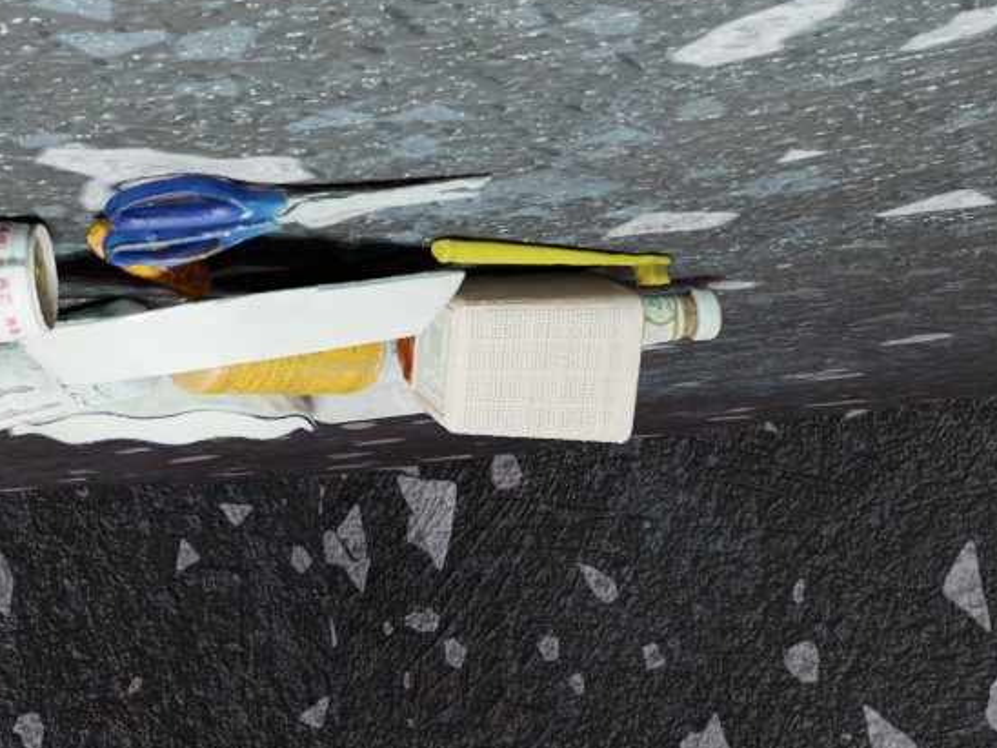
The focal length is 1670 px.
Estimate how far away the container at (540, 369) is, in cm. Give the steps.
Edge pixels: (408, 362), (640, 362)
Physical size across the line of sight ≈ 13.6 cm
Apparent size = 640 - 408 = 232 px
Depth = focal length * physical size / apparent size = 1670 * 13.6 / 232 = 97.9 cm
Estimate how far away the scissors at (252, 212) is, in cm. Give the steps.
Edge pixels: (102, 251), (488, 175)
Physical size across the line of sight ≈ 17.1 cm
Apparent size = sqrt((488 - 102)^2 + (251 - 175)^2) = 393 px
Depth = focal length * physical size / apparent size = 1670 * 17.1 / 393 = 72.7 cm
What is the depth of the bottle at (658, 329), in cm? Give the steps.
Edge pixels: (396, 353), (722, 310)
Physical size across the line of sight ≈ 21.0 cm
Apparent size = sqrt((722 - 396)^2 + (353 - 310)^2) = 329 px
Depth = focal length * physical size / apparent size = 1670 * 21.0 / 329 = 106.6 cm
